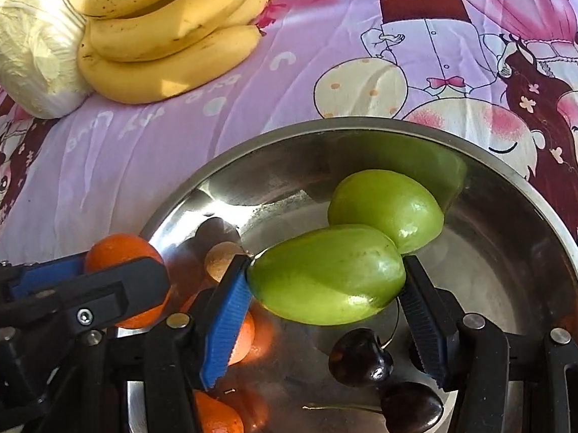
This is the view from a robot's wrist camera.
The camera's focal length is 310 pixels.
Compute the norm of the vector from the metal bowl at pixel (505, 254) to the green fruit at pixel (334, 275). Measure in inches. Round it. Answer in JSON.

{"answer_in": 4}

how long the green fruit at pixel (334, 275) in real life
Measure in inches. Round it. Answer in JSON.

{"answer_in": 2}

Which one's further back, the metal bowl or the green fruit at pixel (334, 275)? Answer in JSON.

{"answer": "metal bowl"}

